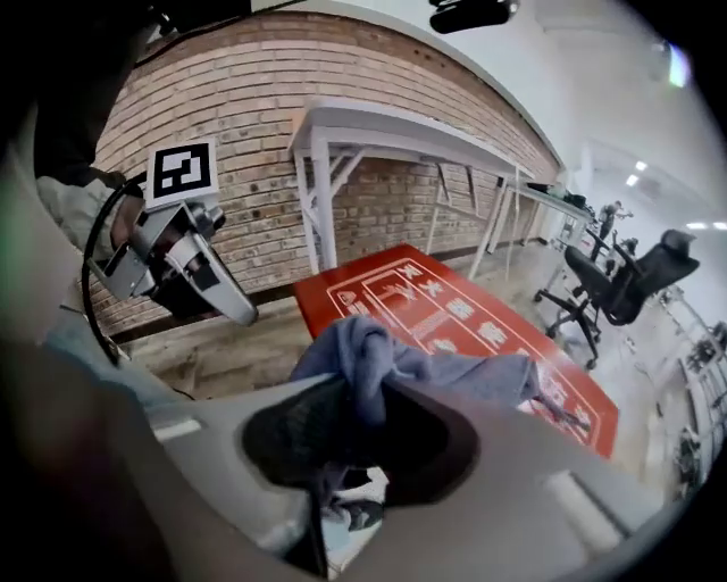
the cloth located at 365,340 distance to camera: 10 centimetres.
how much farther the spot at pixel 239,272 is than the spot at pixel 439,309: 62 centimetres.
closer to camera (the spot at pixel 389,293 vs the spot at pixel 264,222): The spot at pixel 389,293.
